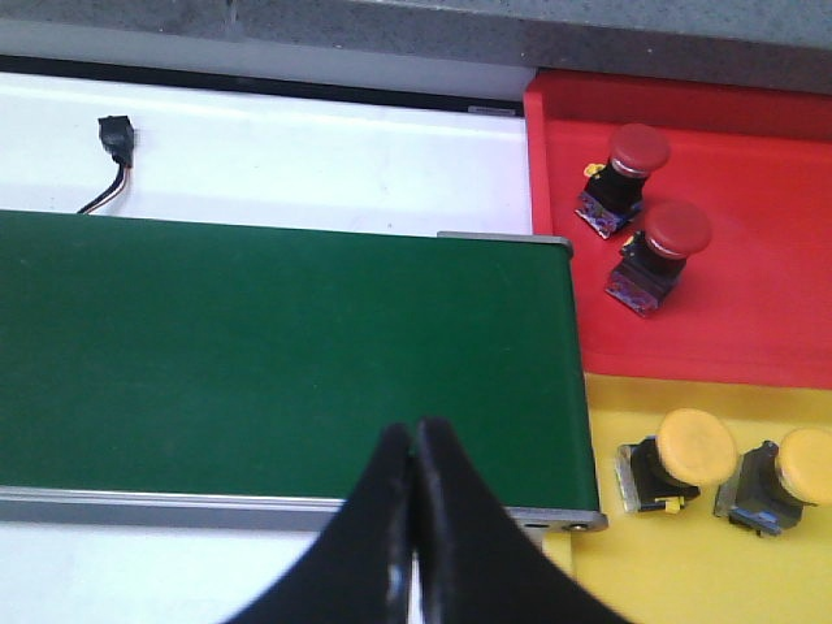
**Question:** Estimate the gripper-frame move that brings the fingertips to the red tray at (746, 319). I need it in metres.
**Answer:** Move 0.21 m to the right, 0.09 m down and 0.30 m forward.

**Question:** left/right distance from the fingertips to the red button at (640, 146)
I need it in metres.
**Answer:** Close to 0.14 m to the right.

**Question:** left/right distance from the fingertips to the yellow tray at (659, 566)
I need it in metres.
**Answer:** Close to 0.13 m to the right.

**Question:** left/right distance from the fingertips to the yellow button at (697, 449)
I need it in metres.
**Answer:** Close to 0.13 m to the right.

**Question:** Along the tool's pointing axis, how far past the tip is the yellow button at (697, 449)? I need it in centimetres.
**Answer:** It's 16 cm.

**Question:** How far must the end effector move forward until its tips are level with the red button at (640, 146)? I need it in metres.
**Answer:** 0.31 m forward.

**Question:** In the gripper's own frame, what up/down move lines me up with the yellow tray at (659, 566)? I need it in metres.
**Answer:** Move 0.18 m down.

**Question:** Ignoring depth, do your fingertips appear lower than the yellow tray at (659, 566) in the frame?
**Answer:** No.

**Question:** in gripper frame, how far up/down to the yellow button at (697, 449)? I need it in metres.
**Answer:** Move 0.10 m down.

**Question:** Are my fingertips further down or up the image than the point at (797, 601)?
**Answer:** In the image, the fingertips appear further up.

